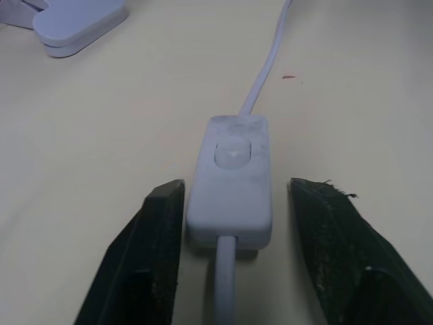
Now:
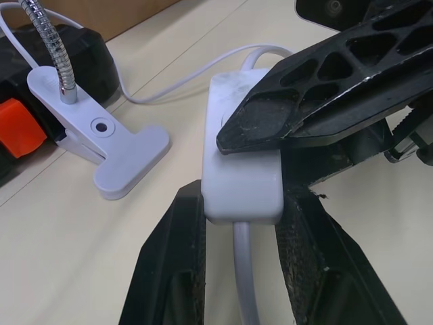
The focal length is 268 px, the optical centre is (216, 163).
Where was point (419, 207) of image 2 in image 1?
[392, 44]
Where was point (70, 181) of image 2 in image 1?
[6, 44]
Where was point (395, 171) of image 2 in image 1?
[368, 19]
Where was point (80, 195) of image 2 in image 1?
[20, 55]
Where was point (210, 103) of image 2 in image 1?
moved
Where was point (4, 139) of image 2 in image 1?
out of view
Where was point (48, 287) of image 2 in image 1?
out of view
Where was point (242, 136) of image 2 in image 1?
moved
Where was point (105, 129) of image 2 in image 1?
out of view
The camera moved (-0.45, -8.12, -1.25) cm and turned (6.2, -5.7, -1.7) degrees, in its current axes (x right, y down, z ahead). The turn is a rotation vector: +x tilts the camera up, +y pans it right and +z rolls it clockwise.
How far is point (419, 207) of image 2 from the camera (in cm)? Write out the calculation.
In image 1: (392, 44)
Lens distortion: small
Without the rotation = (392, 44) rotated by (-6.2, 5.7, 1.7) degrees = (428, 76)
Shift in y = 76 - 207 = -131 px
Pixels from centre = 76 - 163 = -87 px
Depth = (focal length · move down - pixels from centre · move ahead) / shift = (268 · (-8.12) - (-87) · (-1.25)) / (-131) = (-2176.16 - 108.75) / (-131) = -2284.91 / (-131) = 17.4 cm
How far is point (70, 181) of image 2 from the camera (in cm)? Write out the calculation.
In image 1: (6, 44)
Lens distortion: small
Without the rotation = (6, 44) rotated by (-6.2, 5.7, 1.7) degrees = (56, 79)
Shift in y = 79 - 181 = -102 px
Pixels from centre = 79 - 163 = -84 px
Depth = (focal length · move down - pixels from centre · move ahead) / shift = (268 · (-8.12) - (-84) · (-1.25)) / (-102) = (-2176.16 - 105) / (-102) = -2281.16 / (-102) = 22.4 cm
